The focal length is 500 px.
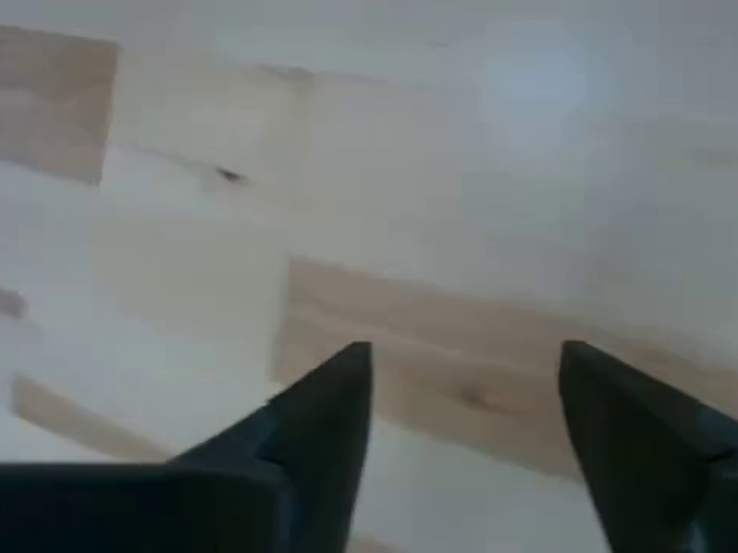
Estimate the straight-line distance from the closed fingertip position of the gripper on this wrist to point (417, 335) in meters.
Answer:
0.028

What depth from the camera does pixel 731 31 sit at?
0.103 meters

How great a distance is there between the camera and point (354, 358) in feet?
0.315

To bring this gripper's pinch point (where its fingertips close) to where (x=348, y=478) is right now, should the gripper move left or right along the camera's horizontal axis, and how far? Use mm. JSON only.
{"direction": "left", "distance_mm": 25}

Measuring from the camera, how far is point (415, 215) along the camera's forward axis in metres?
0.132

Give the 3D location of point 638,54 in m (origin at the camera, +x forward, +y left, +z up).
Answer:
(0.111, -0.063, 0.052)

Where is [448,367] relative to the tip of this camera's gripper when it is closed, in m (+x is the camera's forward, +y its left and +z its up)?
(0.023, 0.000, -0.004)

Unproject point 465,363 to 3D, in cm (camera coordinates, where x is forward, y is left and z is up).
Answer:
(12.9, -2.5, -2.3)

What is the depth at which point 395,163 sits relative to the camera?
5.26 inches

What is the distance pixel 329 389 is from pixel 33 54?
17.2 cm

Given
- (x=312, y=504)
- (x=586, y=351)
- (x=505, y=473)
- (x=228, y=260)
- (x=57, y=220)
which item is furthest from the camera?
(x=57, y=220)

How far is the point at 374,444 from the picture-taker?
0.458ft

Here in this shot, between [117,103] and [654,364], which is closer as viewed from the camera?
[654,364]

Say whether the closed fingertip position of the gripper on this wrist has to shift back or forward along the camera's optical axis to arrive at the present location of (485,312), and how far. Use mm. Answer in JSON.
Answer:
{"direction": "forward", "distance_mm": 19}

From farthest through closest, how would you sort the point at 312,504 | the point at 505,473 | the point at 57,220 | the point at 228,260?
the point at 57,220 > the point at 228,260 > the point at 505,473 > the point at 312,504

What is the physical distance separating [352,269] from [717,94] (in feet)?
0.320

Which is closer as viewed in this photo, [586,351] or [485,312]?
[586,351]

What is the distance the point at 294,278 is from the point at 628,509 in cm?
10.1

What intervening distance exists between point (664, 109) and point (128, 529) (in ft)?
0.411

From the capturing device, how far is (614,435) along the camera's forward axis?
0.079m

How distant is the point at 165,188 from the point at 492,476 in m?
0.129

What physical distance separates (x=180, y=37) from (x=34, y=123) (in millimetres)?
64

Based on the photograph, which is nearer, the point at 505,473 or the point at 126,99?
the point at 505,473

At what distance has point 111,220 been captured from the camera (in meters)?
0.170

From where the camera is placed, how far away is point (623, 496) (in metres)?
0.077

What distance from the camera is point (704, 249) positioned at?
10.7cm

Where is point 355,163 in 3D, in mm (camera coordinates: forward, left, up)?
(138, 3, 31)
